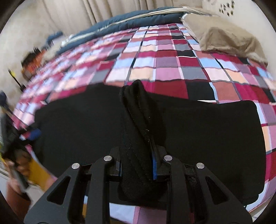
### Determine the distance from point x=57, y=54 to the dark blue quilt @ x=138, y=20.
93.4 cm.

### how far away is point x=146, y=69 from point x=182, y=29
51.0 cm.

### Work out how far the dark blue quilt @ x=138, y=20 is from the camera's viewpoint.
59.9 cm.

